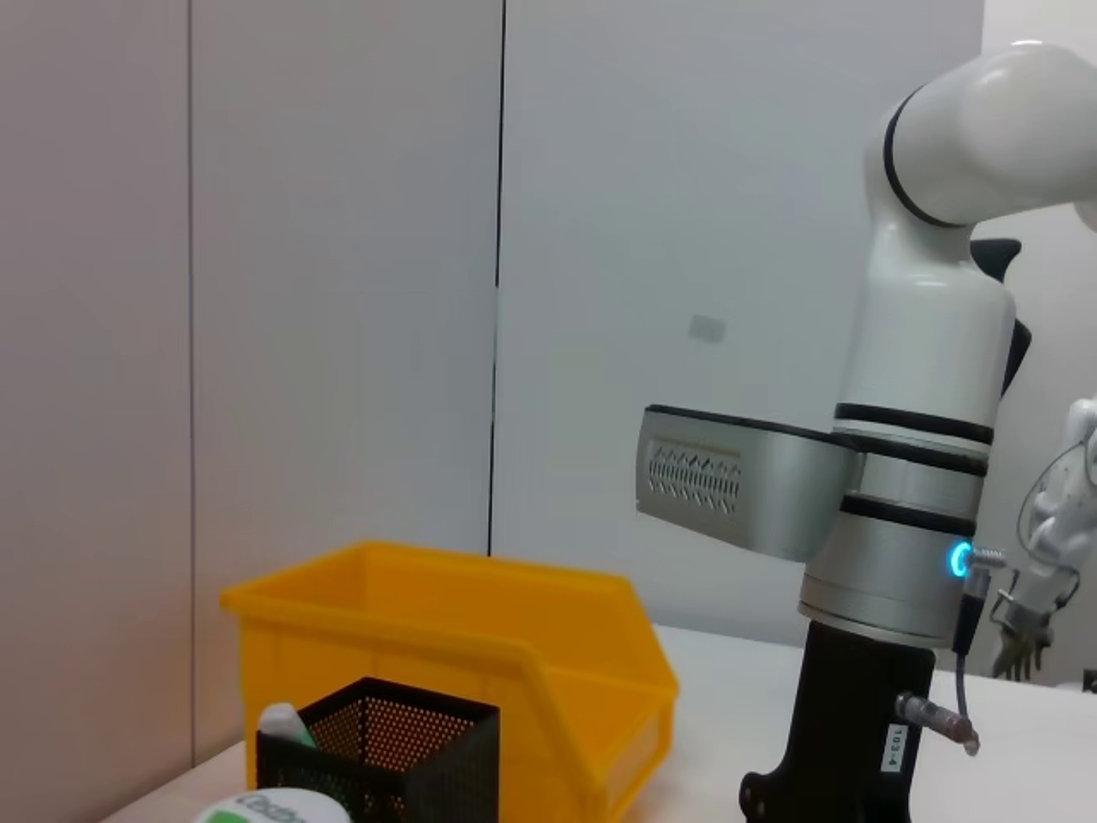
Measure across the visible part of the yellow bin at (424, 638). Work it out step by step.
Actual size ≈ 23.2 cm
Edge pixels: (243, 653), (670, 715)
Size in pixels = √((670 − 243)² + (715 − 653)²) = 431 px
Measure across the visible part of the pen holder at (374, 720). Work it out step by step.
Actual size ≈ 9.5 cm
Edge pixels: (257, 750), (497, 750)
Size in pixels = 497 − 257 = 240 px
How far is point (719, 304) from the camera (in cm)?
89.1
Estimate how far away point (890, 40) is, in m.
0.826
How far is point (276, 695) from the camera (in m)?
0.541
